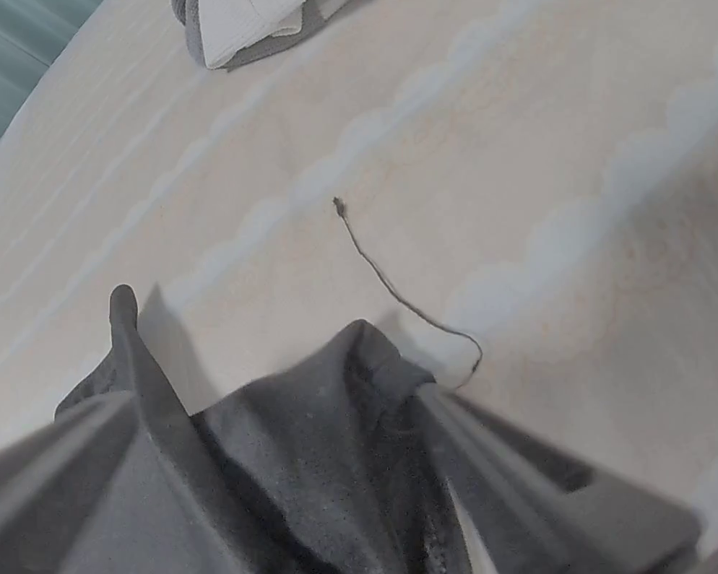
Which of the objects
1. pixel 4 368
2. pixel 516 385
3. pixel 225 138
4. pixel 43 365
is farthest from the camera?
pixel 4 368

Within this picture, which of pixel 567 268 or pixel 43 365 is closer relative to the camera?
pixel 567 268

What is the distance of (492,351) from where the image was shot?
0.10 metres

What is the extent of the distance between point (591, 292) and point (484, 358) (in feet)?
0.11

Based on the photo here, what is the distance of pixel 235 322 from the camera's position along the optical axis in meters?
0.15

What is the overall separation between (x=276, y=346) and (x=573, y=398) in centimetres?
9.4

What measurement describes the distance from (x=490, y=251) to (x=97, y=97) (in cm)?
47.0

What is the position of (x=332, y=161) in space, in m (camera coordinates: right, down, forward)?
(-0.009, -0.050, 0.145)

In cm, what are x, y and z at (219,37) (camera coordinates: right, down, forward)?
(-7.5, -14.2, 17.2)

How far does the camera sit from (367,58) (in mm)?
151

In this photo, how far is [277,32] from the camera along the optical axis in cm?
16.9

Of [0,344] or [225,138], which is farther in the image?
[0,344]

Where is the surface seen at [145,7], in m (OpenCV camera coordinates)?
(-0.292, -0.396, 0.378)

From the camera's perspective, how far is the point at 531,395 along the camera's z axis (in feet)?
0.32

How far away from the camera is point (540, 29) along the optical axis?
0.378 ft

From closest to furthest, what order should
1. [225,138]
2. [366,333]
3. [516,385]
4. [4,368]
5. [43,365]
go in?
[516,385] < [366,333] < [225,138] < [43,365] < [4,368]

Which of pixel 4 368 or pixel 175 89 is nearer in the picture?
pixel 175 89

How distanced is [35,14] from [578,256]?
162.8cm

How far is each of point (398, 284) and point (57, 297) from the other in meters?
0.27

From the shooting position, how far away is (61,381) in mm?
199

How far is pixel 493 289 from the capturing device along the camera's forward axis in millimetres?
108

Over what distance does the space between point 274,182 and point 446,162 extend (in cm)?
7.5

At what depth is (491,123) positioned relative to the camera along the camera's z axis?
0.12m
